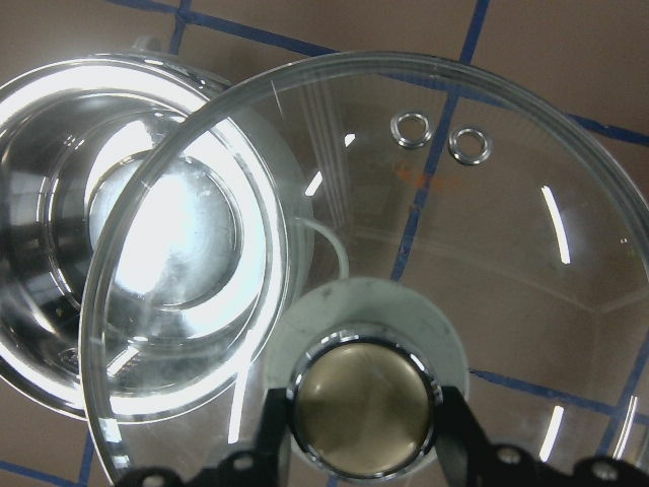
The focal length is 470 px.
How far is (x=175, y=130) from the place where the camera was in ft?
0.625

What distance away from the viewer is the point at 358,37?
0.397m

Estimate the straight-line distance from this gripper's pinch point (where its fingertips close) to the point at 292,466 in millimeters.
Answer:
71

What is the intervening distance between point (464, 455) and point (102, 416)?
0.507 ft

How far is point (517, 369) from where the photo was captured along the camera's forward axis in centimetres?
42.8

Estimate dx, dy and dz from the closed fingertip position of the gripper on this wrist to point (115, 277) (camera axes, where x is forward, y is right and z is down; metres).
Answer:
(0.042, -0.104, -0.044)

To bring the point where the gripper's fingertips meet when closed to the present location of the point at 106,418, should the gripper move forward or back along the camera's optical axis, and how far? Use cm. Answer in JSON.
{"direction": "forward", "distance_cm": 4.1}

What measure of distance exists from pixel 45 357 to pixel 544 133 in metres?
0.355

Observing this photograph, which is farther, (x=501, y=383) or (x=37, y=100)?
(x=501, y=383)

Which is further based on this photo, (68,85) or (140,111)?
(140,111)

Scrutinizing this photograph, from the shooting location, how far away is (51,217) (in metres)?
0.379

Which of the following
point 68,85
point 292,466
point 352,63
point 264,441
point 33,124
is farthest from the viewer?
point 33,124

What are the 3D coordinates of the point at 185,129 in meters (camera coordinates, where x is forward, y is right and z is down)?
(0.190, -0.059, -0.045)

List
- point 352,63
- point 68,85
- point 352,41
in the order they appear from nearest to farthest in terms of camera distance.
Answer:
point 352,63 → point 68,85 → point 352,41

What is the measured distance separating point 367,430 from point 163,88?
9.37 inches

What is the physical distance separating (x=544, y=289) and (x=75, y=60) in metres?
0.371

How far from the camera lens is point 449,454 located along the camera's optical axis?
5.39 inches

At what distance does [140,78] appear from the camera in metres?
0.285

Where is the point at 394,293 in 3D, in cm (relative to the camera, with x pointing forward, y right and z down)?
(15.5, 2.1, 1.8)

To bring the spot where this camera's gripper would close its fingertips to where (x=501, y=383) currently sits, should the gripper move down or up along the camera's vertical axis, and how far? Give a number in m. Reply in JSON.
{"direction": "down", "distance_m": 0.071}

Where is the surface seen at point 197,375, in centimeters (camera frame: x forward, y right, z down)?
(25.8, -7.3, 7.5)

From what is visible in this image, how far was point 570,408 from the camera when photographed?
43.1cm

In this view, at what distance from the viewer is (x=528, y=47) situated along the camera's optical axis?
0.390 metres

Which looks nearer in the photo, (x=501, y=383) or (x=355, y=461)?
(x=355, y=461)

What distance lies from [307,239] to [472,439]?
7.83 inches

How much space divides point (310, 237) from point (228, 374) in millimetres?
99

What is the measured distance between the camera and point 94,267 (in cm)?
19.6
